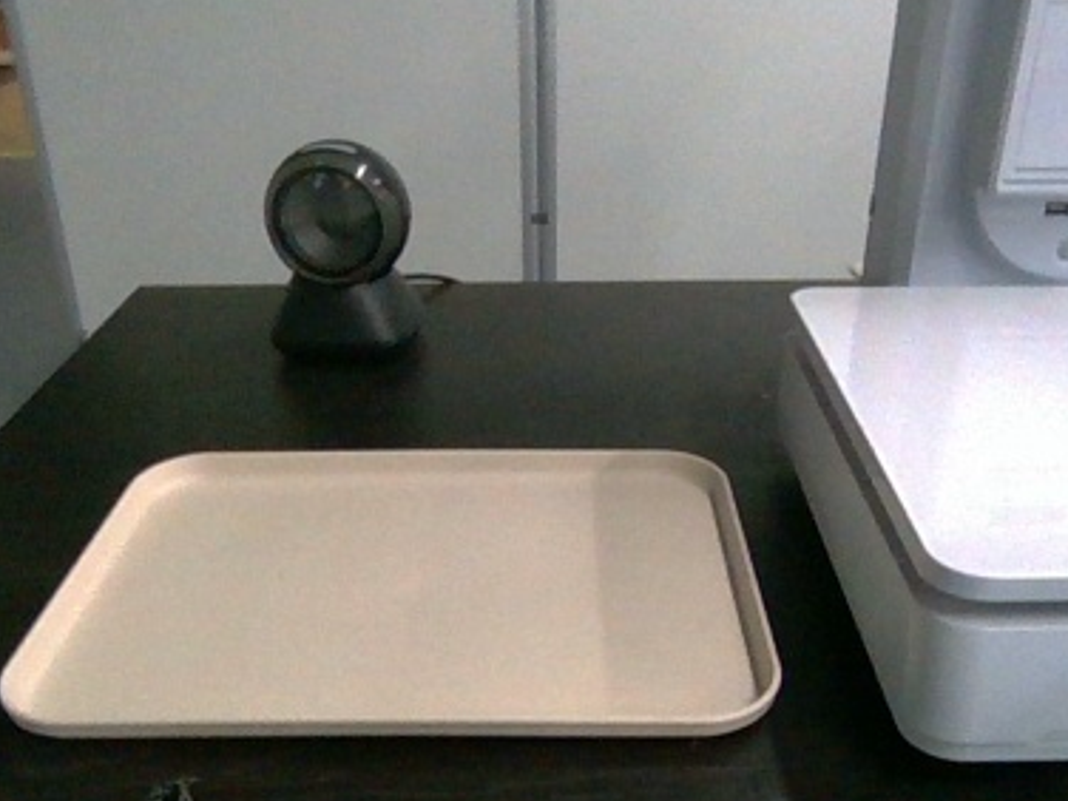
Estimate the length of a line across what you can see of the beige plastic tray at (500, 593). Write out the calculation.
Actual size ~ 30.2 cm
Edge pixels: (55, 593), (756, 593)
Apparent size = 756 - 55 = 701 px
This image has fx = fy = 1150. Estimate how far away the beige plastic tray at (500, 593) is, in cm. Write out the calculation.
Depth = focal length * actual size / apparent size = 1150 * 30.2 / 701 = 49.5 cm
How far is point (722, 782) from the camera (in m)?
0.405
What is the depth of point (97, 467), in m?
0.623
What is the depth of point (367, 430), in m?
0.659
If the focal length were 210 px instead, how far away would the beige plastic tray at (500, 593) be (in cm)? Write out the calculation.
Depth = focal length * actual size / apparent size = 210 * 30.2 / 701 = 9.0 cm
